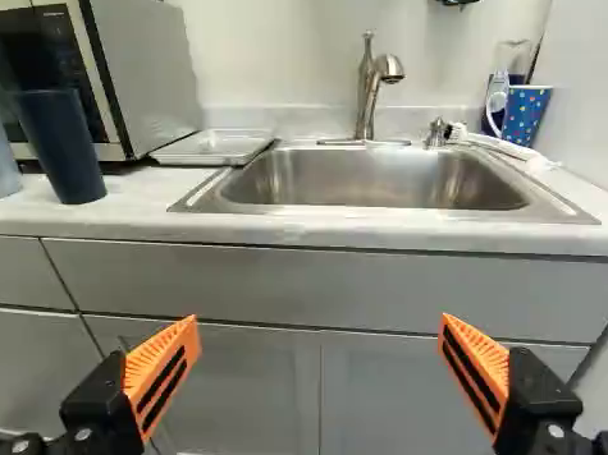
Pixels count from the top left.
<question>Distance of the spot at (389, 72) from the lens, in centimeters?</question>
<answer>Close to 60.4 centimeters.</answer>
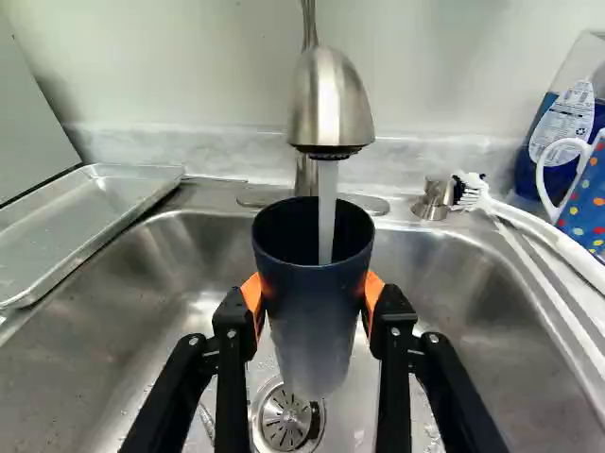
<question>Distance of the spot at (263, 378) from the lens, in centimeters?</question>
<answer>Close to 37.0 centimeters.</answer>
